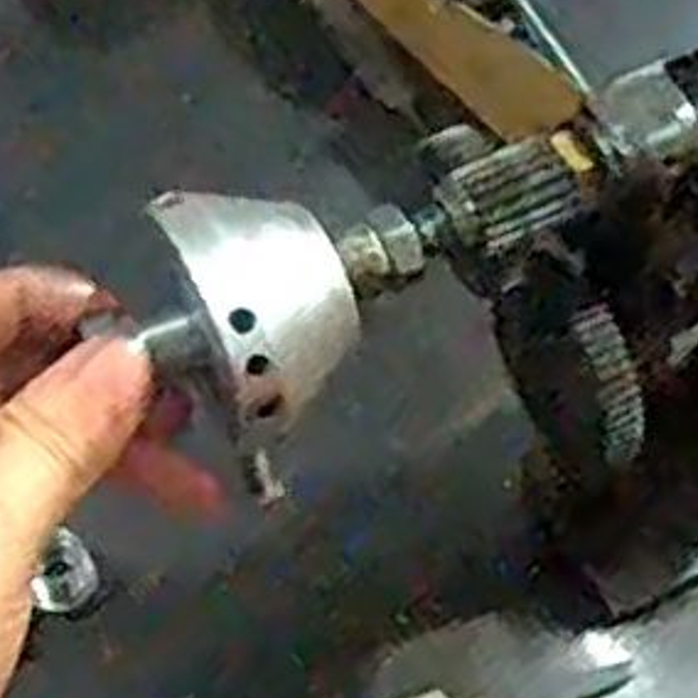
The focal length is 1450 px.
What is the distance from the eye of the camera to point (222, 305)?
27.3 centimetres

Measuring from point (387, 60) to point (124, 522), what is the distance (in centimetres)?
23.3

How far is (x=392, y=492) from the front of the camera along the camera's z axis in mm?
439

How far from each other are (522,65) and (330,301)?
0.243 metres

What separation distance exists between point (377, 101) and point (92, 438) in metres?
0.327

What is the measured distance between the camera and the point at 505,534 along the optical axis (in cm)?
43.6

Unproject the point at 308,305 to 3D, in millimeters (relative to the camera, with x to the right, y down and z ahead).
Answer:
(-8, -8, 282)

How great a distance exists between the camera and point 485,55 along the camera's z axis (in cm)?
51.3

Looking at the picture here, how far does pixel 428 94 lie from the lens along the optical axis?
0.567 metres

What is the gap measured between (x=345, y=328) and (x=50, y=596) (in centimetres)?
18.0

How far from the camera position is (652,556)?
0.438 metres

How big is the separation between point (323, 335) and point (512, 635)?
175mm

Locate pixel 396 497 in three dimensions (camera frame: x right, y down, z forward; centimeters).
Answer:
(1.5, 4.5, 43.9)

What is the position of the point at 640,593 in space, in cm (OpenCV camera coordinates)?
(8.7, 7.3, 43.4)

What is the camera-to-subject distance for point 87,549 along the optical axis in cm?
43.4

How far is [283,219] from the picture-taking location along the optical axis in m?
0.290

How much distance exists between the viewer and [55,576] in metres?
0.430
